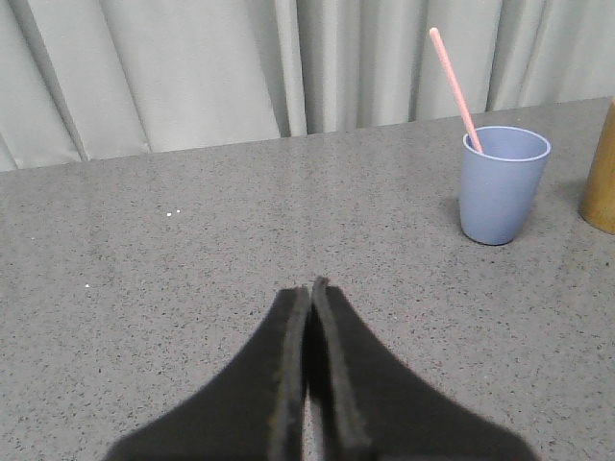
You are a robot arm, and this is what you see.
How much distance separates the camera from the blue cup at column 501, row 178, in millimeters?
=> 435 mm
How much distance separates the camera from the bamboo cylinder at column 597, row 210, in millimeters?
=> 508 mm
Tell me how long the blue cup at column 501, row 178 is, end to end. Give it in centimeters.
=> 11.9 cm
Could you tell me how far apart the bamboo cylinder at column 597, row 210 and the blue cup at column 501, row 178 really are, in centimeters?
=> 15.3 cm
